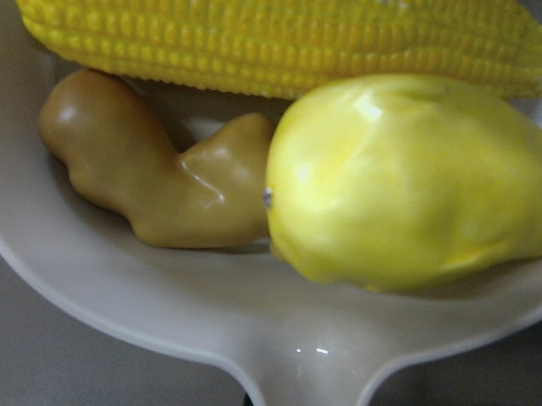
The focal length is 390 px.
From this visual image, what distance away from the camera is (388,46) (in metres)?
0.119

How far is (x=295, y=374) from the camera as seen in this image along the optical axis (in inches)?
4.22

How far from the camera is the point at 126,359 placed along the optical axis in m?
0.199

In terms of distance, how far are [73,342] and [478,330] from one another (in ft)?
0.614

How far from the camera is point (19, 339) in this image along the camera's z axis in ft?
0.664

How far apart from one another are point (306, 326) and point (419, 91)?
0.073 metres

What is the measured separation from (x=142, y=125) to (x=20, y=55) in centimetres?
5.0

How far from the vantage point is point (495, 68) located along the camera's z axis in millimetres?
127

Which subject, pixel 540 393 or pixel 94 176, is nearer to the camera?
pixel 94 176

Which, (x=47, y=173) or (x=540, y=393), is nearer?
(x=47, y=173)

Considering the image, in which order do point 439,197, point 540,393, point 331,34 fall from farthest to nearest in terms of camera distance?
point 540,393
point 331,34
point 439,197

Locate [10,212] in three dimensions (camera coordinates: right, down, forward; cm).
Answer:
(-7.7, 0.2, 11.7)

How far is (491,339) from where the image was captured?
0.103m

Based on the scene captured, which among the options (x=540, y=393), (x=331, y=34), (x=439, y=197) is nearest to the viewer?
(x=439, y=197)

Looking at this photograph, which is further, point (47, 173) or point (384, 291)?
point (47, 173)

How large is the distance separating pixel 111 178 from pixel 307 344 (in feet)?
0.272

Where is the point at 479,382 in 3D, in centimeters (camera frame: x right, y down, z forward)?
(9.8, 8.4, 18.4)

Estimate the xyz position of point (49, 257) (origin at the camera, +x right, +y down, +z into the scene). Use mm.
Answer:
(-65, 15, 115)

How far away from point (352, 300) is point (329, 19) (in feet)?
0.283

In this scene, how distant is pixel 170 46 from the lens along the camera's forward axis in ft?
0.405

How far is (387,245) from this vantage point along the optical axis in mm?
100

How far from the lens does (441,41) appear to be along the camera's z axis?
0.120 meters

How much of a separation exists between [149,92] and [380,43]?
9.0 cm
